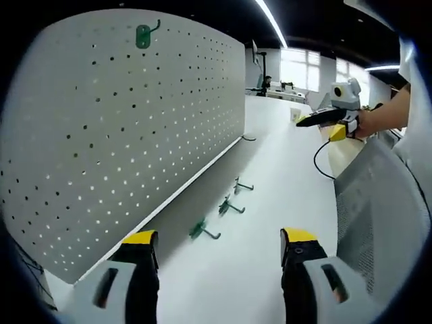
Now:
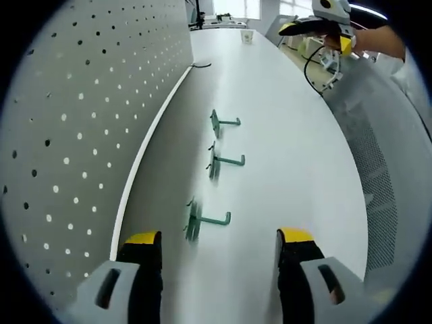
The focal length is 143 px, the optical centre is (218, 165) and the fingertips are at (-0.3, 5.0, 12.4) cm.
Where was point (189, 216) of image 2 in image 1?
[197, 224]
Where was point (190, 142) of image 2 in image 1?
[214, 190]
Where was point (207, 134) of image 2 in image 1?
[228, 189]
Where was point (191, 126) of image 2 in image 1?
[218, 182]
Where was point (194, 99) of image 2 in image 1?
[230, 165]
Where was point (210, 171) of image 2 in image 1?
[220, 209]
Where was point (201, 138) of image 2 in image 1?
[223, 189]
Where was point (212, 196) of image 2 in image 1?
[216, 222]
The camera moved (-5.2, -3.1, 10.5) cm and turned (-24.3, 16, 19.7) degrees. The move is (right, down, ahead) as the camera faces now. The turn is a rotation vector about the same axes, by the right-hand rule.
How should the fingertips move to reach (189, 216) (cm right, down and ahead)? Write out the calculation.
Match in image 1: (197, 224)
Lens distortion: too large to triangulate
Estimated depth ≈ 13.4 cm
Right of the camera ≈ -2.9 cm
Down from the camera ≈ 5.1 cm
From the fingertips = (right, down, depth) - fingertips = (-2.9, 5.1, 13.4) - (-0.3, 5.0, 12.4) = (-2.6, 0.1, 1.0) cm
Would the fingertips close on that exact spot? maybe
